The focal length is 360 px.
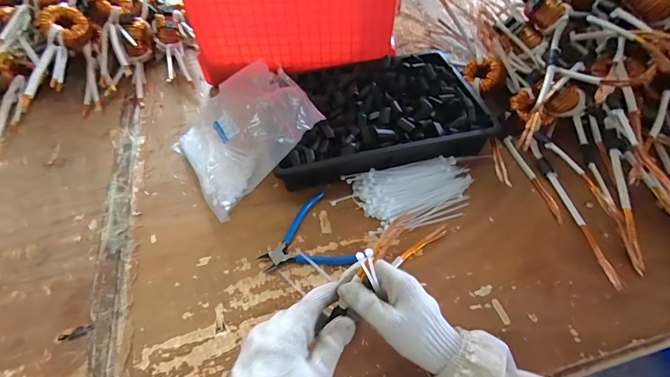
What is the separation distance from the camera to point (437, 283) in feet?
1.592

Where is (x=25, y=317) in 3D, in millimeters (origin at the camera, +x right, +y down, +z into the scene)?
(-391, 163, 459)

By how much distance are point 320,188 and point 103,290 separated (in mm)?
328

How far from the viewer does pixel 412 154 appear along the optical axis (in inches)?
22.93

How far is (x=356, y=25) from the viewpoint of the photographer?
2.160 feet

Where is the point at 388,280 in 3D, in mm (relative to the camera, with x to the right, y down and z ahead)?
(54, 94, 368)

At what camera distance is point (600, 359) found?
43.1cm

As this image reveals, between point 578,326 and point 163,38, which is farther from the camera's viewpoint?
point 163,38

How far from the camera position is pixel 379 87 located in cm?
65.0

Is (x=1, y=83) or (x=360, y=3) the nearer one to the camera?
(x=360, y=3)

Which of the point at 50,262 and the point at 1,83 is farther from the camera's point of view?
the point at 1,83

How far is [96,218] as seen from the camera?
551mm

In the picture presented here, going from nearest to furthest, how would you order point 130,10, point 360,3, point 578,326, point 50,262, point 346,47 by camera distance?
1. point 578,326
2. point 50,262
3. point 360,3
4. point 346,47
5. point 130,10

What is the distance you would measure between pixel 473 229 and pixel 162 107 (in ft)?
2.040

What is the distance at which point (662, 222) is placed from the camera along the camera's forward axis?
0.528m

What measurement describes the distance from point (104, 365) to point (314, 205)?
1.077 ft

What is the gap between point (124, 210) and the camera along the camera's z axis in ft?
1.843

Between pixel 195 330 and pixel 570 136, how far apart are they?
639 mm

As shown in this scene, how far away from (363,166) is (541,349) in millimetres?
334

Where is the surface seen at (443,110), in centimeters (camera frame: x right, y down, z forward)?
(18.0, -13.0, 60.3)

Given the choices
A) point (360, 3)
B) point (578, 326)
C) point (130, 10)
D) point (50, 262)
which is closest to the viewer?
point (578, 326)

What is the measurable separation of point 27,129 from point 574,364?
94.9cm

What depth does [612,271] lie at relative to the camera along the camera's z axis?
47.1cm
